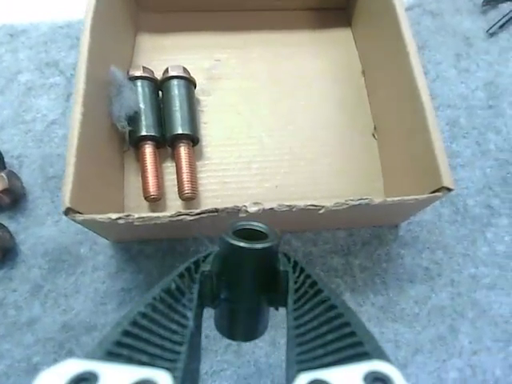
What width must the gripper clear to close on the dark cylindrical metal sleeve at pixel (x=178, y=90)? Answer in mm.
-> 17 mm
